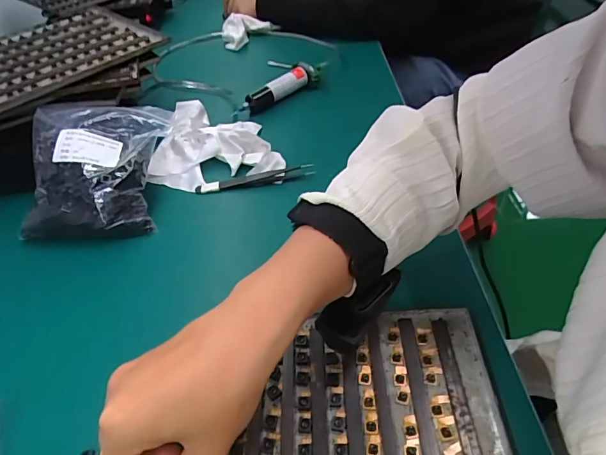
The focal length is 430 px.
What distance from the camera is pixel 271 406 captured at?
298mm

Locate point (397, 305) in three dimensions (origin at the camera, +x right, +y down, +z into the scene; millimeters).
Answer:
(76, 62, 345)

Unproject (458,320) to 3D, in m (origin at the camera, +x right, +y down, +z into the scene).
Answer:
(0.120, 0.072, 0.332)

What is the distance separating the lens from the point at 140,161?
1.441 ft

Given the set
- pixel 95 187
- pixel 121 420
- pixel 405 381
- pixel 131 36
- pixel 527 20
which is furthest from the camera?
pixel 527 20

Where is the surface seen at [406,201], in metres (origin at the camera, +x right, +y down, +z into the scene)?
(0.065, -0.016, 0.268)

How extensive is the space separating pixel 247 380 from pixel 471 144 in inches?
7.79

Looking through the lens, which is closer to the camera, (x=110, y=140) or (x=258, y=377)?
(x=258, y=377)

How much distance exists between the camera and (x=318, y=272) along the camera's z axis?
0.785 ft

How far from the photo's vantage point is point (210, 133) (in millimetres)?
506

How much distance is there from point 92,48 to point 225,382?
0.472 m

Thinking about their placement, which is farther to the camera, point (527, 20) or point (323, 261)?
point (527, 20)

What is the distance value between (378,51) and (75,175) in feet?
1.665

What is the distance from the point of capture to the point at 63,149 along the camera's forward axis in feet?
1.367

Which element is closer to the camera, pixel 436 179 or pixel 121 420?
pixel 121 420

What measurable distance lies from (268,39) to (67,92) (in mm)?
380

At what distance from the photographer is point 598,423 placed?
0.643ft

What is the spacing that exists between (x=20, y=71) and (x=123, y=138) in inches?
5.99

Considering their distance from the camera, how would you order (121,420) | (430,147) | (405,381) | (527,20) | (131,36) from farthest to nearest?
1. (527,20)
2. (131,36)
3. (405,381)
4. (430,147)
5. (121,420)

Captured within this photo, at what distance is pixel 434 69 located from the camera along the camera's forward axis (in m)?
0.833

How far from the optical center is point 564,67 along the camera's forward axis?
229 mm

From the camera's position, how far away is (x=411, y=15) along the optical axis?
0.785 m

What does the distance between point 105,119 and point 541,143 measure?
1.347ft
